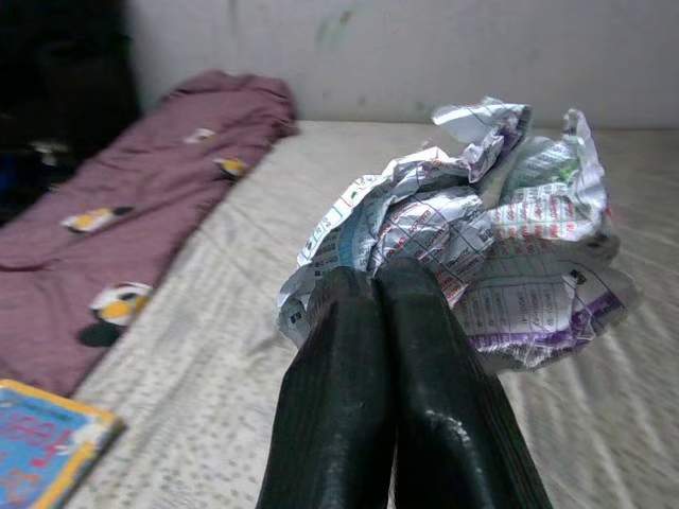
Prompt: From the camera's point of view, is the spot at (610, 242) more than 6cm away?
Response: yes

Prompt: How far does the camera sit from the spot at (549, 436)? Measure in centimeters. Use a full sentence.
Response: In this image, the depth of the spot at (549, 436) is roughly 48.3cm.

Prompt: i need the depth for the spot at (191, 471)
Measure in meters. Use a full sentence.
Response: From the viewpoint of this photo, the spot at (191, 471) is 0.466m away.

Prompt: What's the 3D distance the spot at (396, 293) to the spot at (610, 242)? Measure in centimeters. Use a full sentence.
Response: The spot at (610, 242) lies at a distance from the spot at (396, 293) of about 6.9cm.

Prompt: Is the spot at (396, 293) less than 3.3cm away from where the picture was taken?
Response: no

